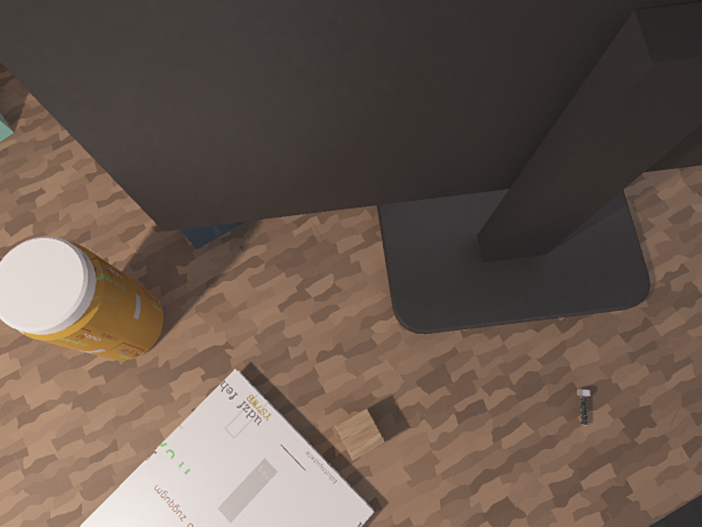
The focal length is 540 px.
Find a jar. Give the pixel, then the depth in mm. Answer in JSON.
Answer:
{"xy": [75, 300], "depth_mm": 323}

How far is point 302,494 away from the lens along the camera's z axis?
1.351 feet

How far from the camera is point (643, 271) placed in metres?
0.471

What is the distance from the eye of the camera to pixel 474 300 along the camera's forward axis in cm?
46.3

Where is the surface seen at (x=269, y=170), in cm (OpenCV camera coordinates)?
(-4.8, -5.4, 31.2)

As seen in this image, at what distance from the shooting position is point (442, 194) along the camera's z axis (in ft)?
1.257

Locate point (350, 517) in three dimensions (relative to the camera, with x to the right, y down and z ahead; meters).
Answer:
(-0.001, 0.192, 0.408)

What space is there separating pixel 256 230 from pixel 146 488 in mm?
231

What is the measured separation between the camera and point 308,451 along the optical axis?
0.421 m

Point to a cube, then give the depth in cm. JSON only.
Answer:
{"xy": [360, 434], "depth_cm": 41.4}

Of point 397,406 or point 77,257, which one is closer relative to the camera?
point 77,257

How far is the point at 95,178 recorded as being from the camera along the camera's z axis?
50.3 centimetres

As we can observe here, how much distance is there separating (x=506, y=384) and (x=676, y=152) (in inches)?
8.37

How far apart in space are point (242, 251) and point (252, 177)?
177 millimetres

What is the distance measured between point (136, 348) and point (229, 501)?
0.463ft

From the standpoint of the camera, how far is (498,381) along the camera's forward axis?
1.489 feet

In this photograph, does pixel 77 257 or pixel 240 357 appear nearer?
pixel 77 257

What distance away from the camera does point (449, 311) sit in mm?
460
